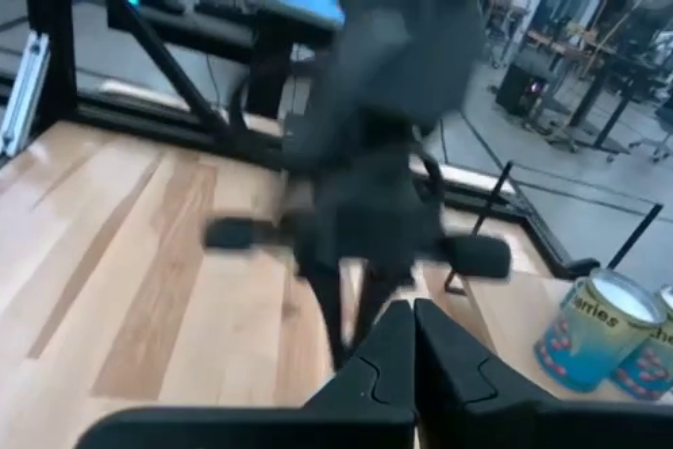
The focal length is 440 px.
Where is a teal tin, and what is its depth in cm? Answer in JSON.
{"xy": [611, 311], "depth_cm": 37.0}
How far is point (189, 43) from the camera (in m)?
1.01
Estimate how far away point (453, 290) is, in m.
0.57
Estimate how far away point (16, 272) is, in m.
0.39
